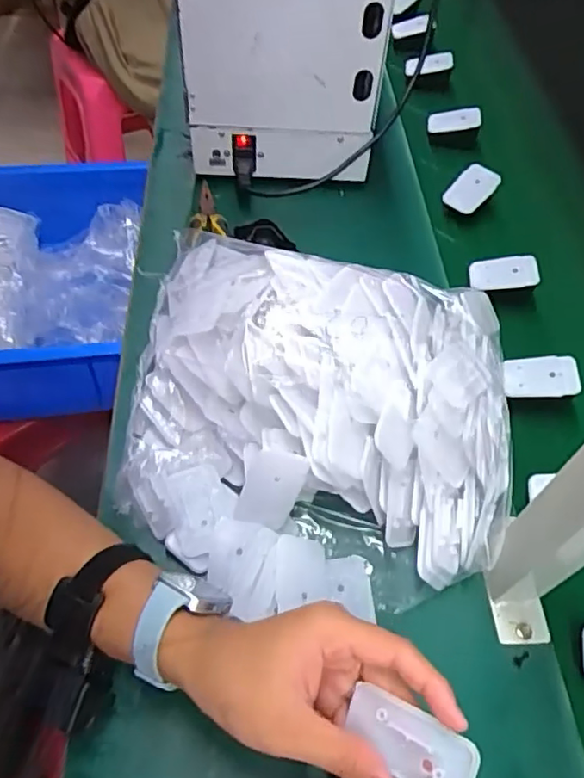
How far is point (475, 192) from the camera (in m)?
0.715
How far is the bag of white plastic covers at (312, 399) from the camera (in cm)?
49.7
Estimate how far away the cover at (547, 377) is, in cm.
55.8
